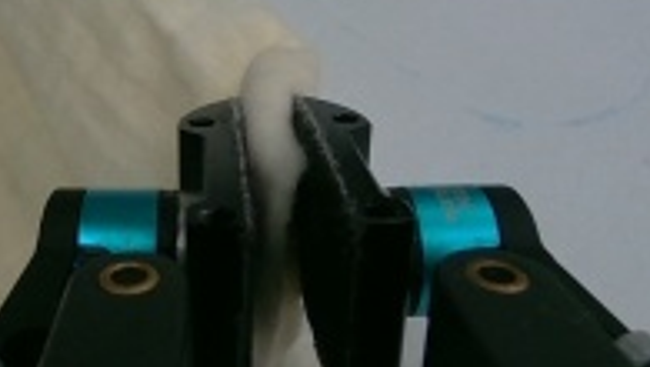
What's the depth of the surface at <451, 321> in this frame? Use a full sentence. Measured from the camera, the surface at <451, 321> is 7.1 cm away.
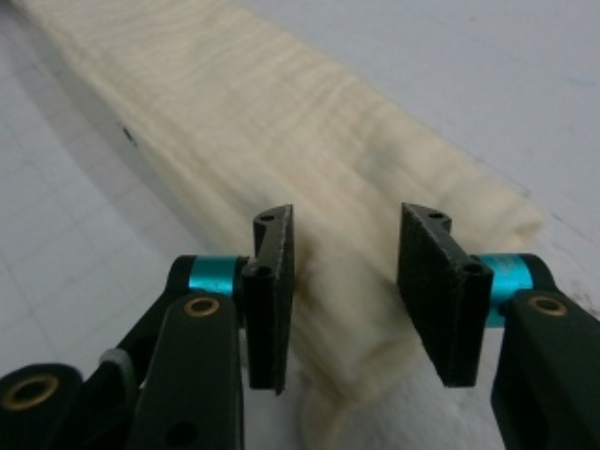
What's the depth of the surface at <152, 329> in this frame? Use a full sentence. Measured from the camera, the surface at <152, 329> is 6.9 cm away.
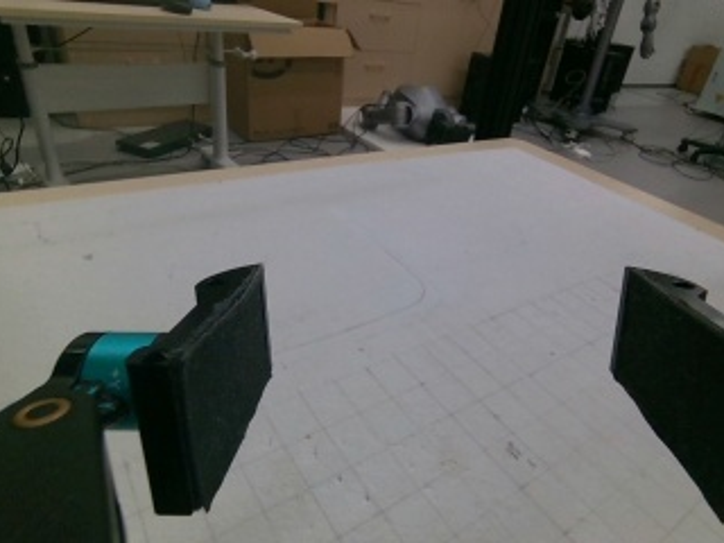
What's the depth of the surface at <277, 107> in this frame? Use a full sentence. Measured from the camera, the surface at <277, 107> is 239.4 cm away.
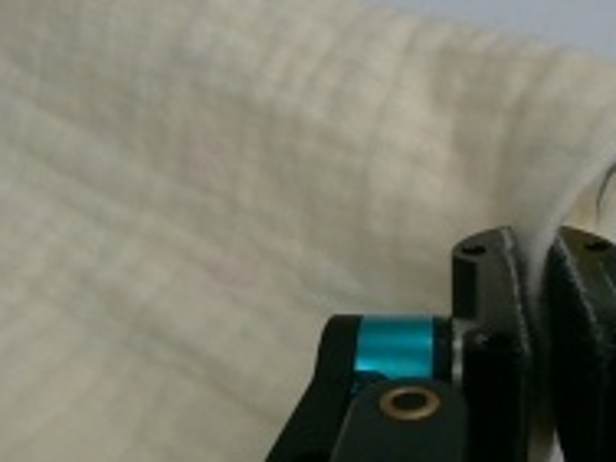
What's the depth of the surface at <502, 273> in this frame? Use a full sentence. Measured from the camera, the surface at <502, 273> is 8.7 cm away.
